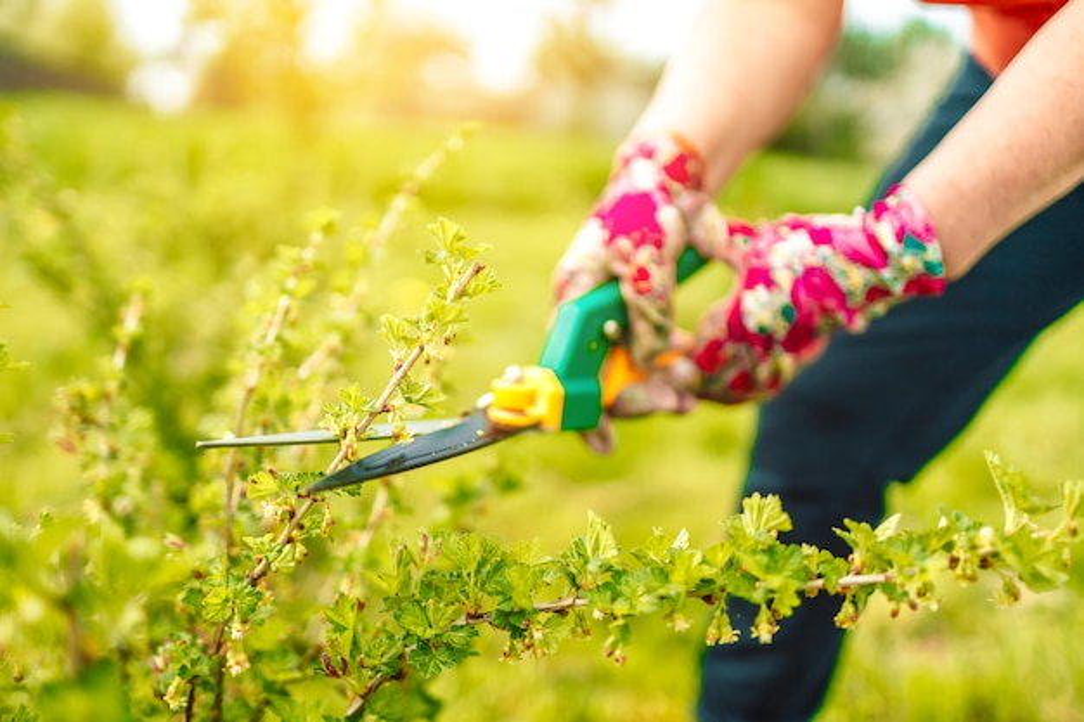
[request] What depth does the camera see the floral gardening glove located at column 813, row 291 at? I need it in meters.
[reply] The floral gardening glove located at column 813, row 291 has a depth from the camera of 0.971 meters.
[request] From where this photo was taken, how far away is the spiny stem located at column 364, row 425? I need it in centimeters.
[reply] The spiny stem located at column 364, row 425 appears at a camera distance of 73.8 centimeters.
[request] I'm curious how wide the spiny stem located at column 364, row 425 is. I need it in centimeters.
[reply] The spiny stem located at column 364, row 425 measures 0.5 centimeters across.
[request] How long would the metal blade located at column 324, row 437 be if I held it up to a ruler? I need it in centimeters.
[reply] Judging from the image, the metal blade located at column 324, row 437 is about 13.4 centimeters long.
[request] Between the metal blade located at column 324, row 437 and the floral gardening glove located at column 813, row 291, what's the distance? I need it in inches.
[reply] The metal blade located at column 324, row 437 and the floral gardening glove located at column 813, row 291 sit about 13.2 inches from each other.
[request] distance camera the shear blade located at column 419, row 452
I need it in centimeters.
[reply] The shear blade located at column 419, row 452 sits 82.9 centimeters from the camera.
